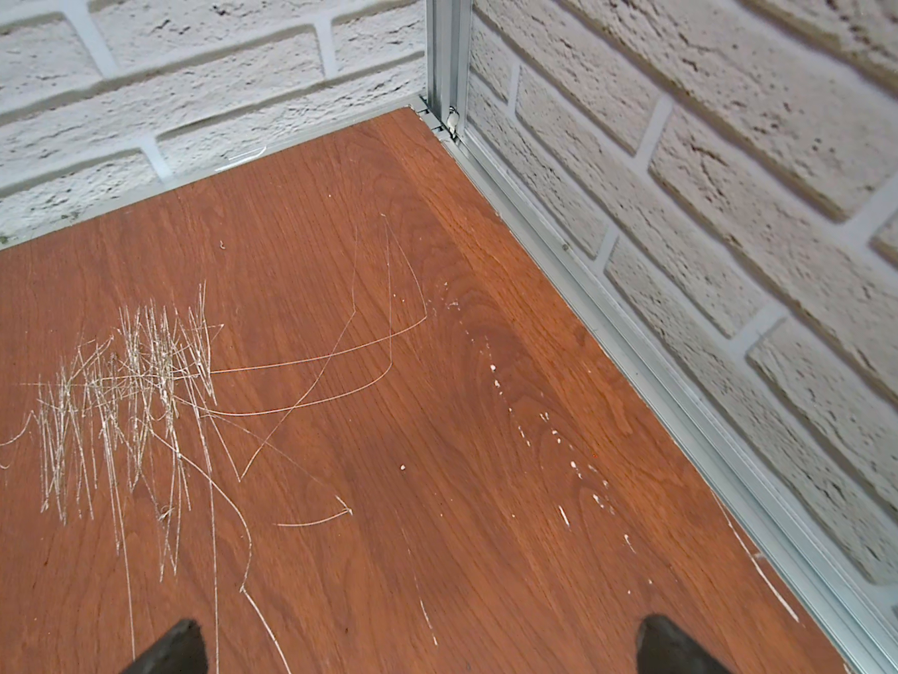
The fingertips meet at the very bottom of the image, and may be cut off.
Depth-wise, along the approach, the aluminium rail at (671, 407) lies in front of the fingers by 0.200 meters.
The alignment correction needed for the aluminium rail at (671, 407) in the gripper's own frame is 0.160 meters right and 0.053 meters down.
